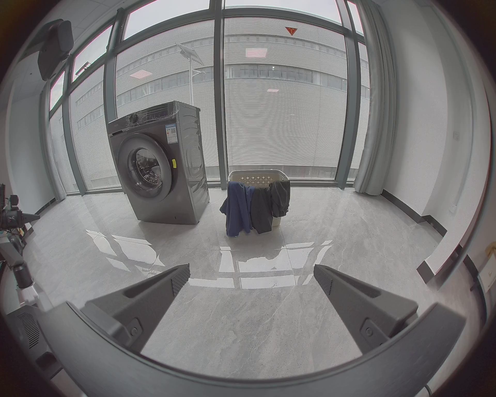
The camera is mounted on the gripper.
Operator: Within the frame, could more equal-width items be lined up side by side to the right of the grey washing machine near (x=155, y=144) than to its left?
Robot: yes
Operator: If a curtain were drawn across the photo starting from the left edge, would the grey washing machine near (x=155, y=144) be hidden before the centre is?
Robot: yes
